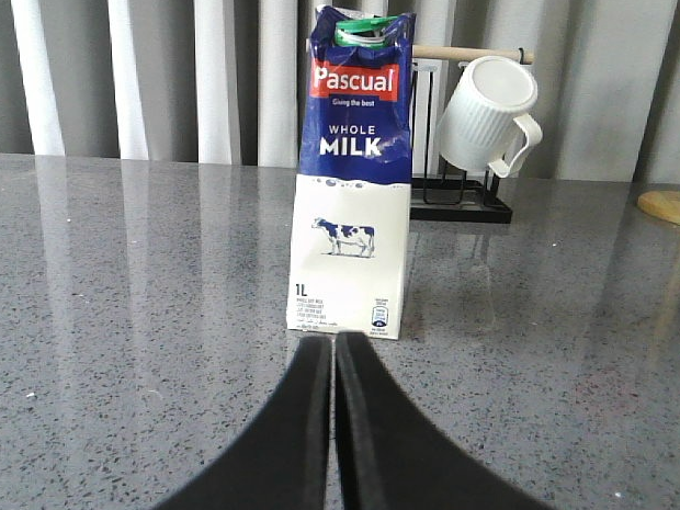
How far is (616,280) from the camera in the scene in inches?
18.46

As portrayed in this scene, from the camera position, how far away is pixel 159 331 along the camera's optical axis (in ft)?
1.153

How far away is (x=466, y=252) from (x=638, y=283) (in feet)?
0.478

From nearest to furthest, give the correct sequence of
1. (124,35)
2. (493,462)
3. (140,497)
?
(140,497) < (493,462) < (124,35)

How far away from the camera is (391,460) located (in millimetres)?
70

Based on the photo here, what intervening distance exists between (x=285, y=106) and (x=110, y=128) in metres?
0.252

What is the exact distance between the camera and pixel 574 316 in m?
0.403

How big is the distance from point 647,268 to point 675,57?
0.412m

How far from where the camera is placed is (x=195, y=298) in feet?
1.290

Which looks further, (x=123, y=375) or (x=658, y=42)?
(x=658, y=42)

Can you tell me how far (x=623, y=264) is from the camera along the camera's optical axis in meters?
0.502

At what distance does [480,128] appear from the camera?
53.7cm

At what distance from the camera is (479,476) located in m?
0.067

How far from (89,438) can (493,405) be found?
20.8 cm

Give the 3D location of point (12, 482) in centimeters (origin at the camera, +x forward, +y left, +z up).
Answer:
(23.9, 14.1, -9.8)

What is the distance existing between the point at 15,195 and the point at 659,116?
84.1cm

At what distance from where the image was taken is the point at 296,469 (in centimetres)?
6.8

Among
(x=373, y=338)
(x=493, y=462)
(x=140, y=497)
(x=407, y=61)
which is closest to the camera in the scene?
(x=140, y=497)

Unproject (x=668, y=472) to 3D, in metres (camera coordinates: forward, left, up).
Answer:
(0.264, -0.159, -0.105)

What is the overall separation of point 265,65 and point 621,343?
1.798 ft

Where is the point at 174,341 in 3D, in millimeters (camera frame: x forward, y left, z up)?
(342, 103, -54)

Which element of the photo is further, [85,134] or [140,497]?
[85,134]
